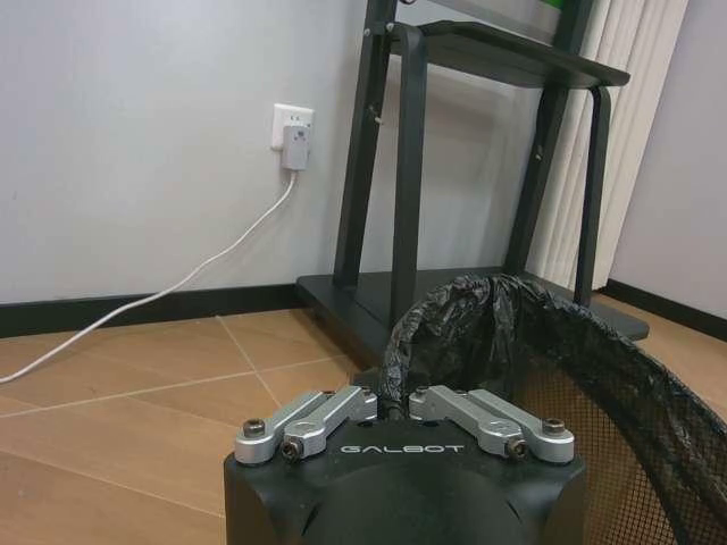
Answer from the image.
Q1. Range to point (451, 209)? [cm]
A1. Approximately 118.3 cm.

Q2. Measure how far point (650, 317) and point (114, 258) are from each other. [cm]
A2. About 141.4 cm apart.

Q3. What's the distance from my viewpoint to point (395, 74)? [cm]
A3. Around 95.6 cm.

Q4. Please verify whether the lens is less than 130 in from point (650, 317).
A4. Yes

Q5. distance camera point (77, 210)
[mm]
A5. Close to 730 mm.

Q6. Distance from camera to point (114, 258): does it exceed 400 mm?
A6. Yes

